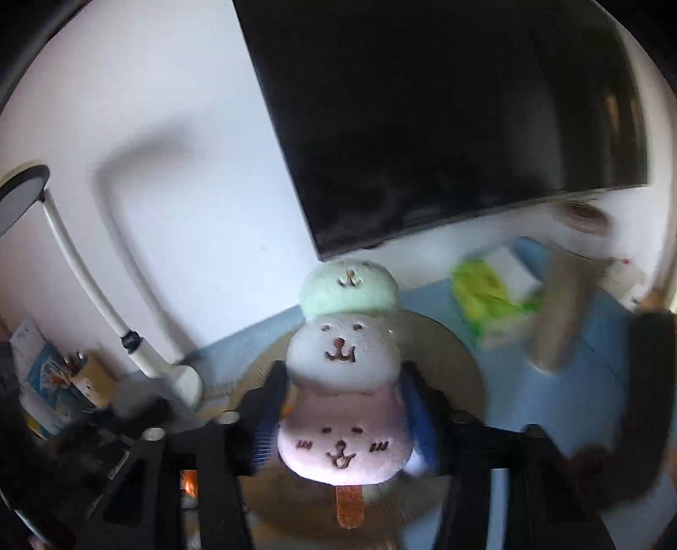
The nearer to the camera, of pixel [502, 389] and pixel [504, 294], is pixel [502, 389].
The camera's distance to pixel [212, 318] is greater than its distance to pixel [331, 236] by 0.141 meters.
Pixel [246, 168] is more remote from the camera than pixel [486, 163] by 0.058 meters.
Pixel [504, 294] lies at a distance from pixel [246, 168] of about 0.372 meters.
